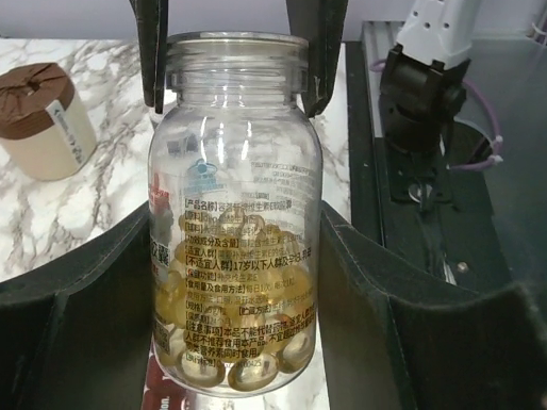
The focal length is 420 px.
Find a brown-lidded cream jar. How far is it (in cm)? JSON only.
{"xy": [32, 109], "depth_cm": 47.7}
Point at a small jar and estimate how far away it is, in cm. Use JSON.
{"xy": [235, 153], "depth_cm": 10.3}
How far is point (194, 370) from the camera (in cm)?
10.7
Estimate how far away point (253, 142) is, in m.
0.104
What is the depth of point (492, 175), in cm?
51.2
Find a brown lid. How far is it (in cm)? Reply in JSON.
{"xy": [13, 101], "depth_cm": 48.6}
